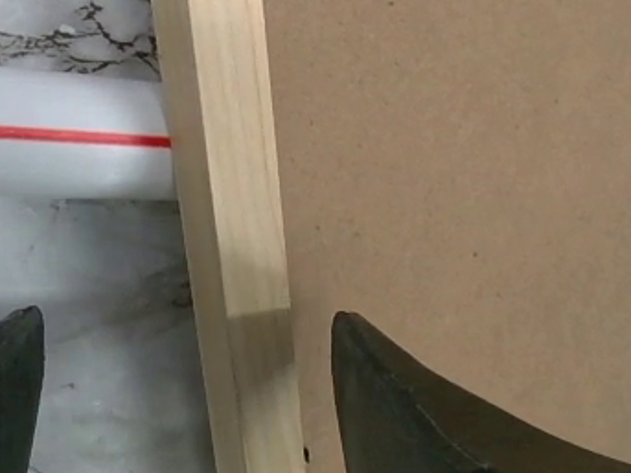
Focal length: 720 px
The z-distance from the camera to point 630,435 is 262 millimetres.
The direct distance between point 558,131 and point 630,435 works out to 120 millimetres.
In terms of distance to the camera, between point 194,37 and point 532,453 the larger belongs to point 194,37.
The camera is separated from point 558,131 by 206 millimetres.
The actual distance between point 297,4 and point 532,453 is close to 108 millimetres.
